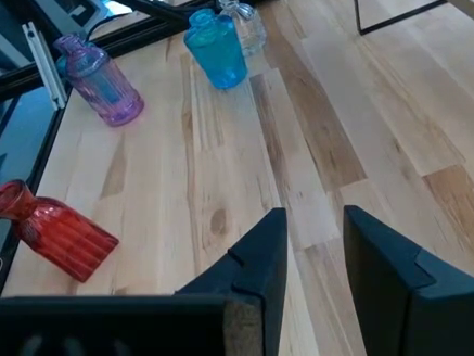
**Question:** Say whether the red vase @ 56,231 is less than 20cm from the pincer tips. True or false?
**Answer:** False.

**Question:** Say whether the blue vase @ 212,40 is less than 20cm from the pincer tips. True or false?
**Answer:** False.

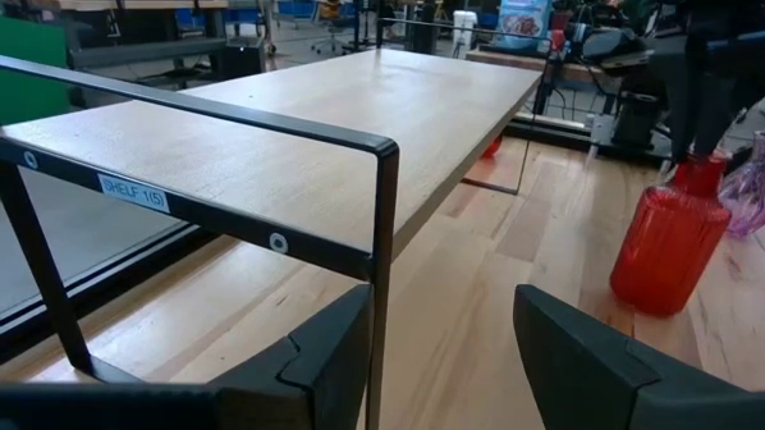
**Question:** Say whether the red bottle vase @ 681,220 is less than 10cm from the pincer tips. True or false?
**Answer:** False.

